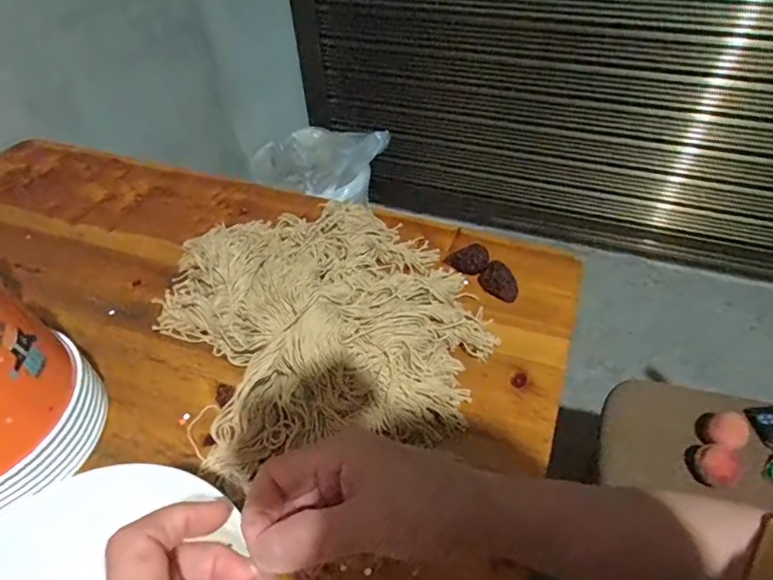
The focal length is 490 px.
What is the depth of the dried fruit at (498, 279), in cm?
51.1
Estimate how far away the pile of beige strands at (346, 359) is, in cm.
47.2
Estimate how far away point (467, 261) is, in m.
0.525
